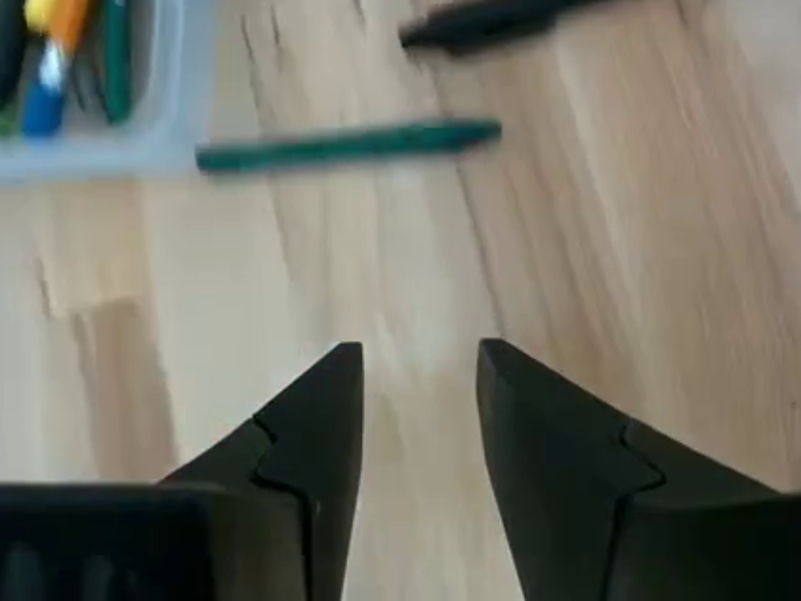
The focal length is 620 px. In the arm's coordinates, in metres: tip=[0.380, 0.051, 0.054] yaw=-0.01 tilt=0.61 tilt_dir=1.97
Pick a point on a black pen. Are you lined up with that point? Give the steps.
Black pen: at (508, 16)
Spot straight below the gripper: (465, 380)
Offset right in the image ≈ 0.017 m
Offset up in the image ≈ 0.097 m
Image right, in the arm's axes = (cos(yaw), sin(yaw)) = (cos(-0.01), sin(-0.01)) = (1.000, -0.010)
Image up, in the arm's axes = (-sin(yaw), cos(yaw)) = (0.010, 1.000)
Move = offset right × image right + offset up × image up = 0.017 × (1.000, -0.010) + 0.097 × (0.010, 1.000) = (0.018, 0.097) m
Target = tip + move = (0.380, 0.051) + (0.018, 0.097) = (0.398, 0.148) m
Length of the move = √(0.018² + 0.097²) = 0.099 m
Lined up (within 0.02 m)? 0.099 ≥ 0.02, so no
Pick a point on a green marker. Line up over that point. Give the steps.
Green marker: at (445, 136)
Spot straight below the gripper: (465, 380)
Offset right in the image ≈ -0.003 m
Offset up in the image ≈ 0.067 m
Image right, in the arm's axes = (cos(yaw), sin(yaw)) = (cos(-0.01), sin(-0.01)) = (1.000, -0.010)
Image up, in the arm's axes = (-sin(yaw), cos(yaw)) = (0.010, 1.000)
Move = offset right × image right + offset up × image up = -0.003 × (1.000, -0.010) + 0.067 × (0.010, 1.000) = (-0.002, 0.067) m
Target = tip + move = (0.380, 0.051) + (-0.002, 0.067) = (0.378, 0.118) m
Length of the move = √((-0.002)² + 0.067²) = 0.067 m
Already lined up (within 0.02 m)? 0.067 ≥ 0.02, so no
